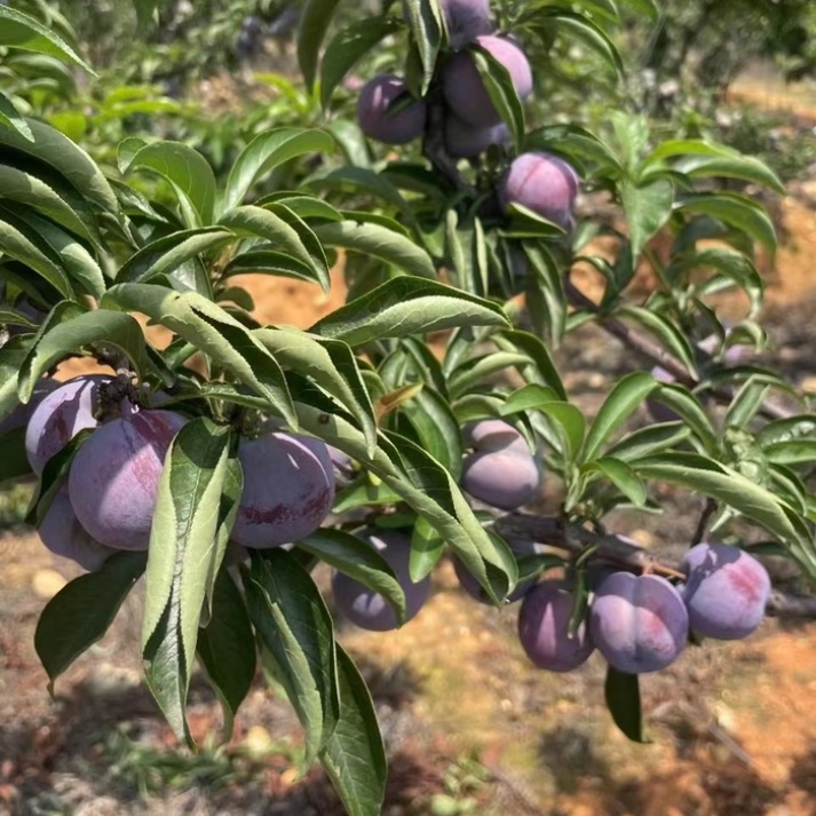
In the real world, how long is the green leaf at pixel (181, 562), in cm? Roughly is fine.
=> Roughly 11 cm
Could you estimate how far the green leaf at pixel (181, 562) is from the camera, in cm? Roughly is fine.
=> Roughly 49 cm
